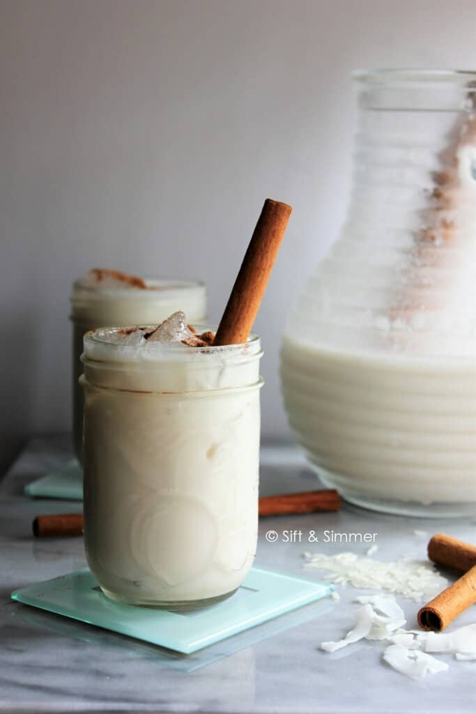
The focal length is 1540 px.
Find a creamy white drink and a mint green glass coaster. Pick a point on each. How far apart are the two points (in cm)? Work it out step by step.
Creamy white drink: pixel (171, 464), depth: about 61.0 cm
Mint green glass coaster: pixel (174, 625), depth: about 61.0 cm
Offset across the image: about 6.4 cm
Depth offset = 61.0 - 61.0 = 0.0 cm
Total distance = sqrt(offset across the image^2 + depth offset^2) = sqrt(6.4^2 + 0.0^2) = 6.4 cm
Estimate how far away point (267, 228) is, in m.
0.63
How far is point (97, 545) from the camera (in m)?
0.63
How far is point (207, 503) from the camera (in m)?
0.62
